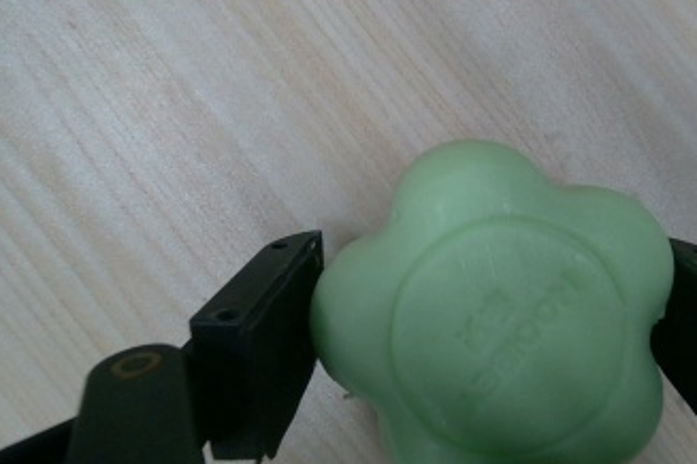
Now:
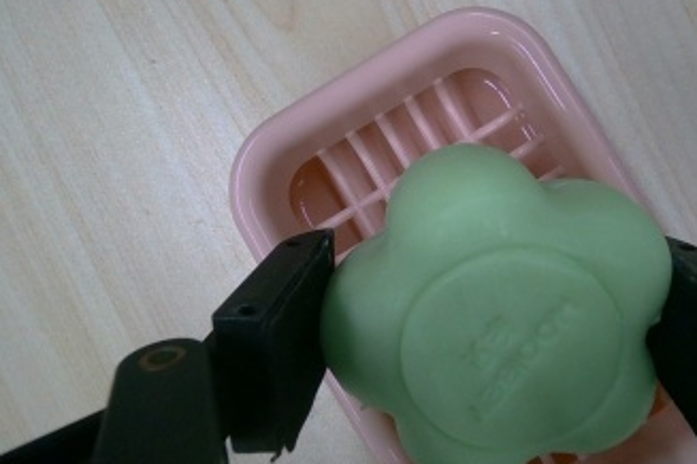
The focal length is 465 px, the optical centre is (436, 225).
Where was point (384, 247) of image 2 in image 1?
moved
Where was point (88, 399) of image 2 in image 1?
out of view
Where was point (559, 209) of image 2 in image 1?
moved
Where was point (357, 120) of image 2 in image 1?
moved
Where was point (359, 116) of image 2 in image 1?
moved
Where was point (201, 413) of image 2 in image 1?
on the gripper
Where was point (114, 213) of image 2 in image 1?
out of view
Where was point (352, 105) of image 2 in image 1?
moved
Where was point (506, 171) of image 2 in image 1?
moved
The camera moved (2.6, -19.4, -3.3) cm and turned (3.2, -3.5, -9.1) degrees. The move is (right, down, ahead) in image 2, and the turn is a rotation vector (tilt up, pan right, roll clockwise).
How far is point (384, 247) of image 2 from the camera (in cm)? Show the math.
In image 1: it moved, so can't triangulate
Depth by eye ≈ 7.6 cm
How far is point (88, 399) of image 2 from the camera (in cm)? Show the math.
In image 1: out of view, so can't triangulate
Depth by eye ≈ 14.3 cm
